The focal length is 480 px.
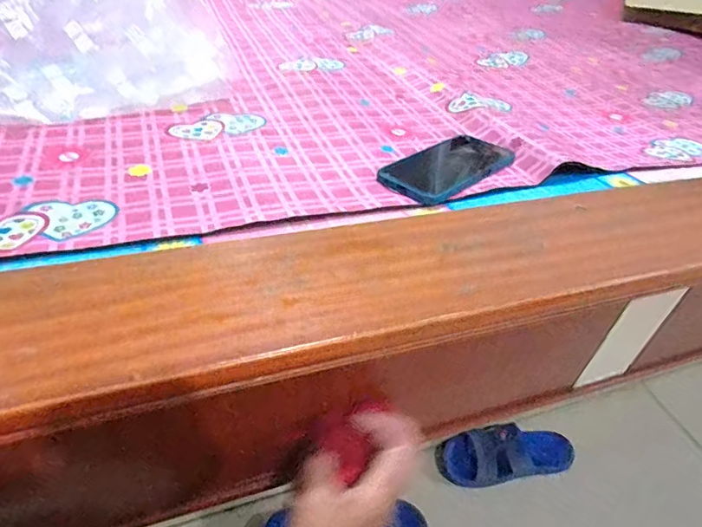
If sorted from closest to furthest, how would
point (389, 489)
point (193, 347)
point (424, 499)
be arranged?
point (193, 347) → point (389, 489) → point (424, 499)

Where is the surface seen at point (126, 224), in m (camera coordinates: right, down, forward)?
(-0.191, -0.034, 0.410)

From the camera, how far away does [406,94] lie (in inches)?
27.56

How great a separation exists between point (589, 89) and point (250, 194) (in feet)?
2.017

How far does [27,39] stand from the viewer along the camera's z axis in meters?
0.589

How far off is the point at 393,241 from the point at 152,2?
47.0 centimetres

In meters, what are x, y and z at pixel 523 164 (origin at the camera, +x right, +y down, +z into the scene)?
(0.194, -0.111, 0.539)

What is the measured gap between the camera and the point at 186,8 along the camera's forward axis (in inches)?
23.95

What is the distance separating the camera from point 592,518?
34.14 inches

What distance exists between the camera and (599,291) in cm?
39.2

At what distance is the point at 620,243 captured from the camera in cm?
43.2

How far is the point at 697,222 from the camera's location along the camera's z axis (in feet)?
1.540

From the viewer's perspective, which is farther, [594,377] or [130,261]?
[594,377]

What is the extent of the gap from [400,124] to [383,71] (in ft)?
0.610

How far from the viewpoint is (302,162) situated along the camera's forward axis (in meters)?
0.519

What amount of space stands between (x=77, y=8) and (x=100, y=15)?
0.030 meters

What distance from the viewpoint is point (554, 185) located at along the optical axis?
1.671 feet

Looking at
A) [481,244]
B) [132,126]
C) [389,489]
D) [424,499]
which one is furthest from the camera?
[424,499]

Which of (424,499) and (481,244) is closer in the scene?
(481,244)

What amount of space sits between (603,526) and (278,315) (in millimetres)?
847

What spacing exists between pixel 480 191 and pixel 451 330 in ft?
0.635

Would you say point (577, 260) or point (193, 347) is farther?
point (577, 260)

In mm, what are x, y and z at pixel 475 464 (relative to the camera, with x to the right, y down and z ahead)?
(239, 386, 925)
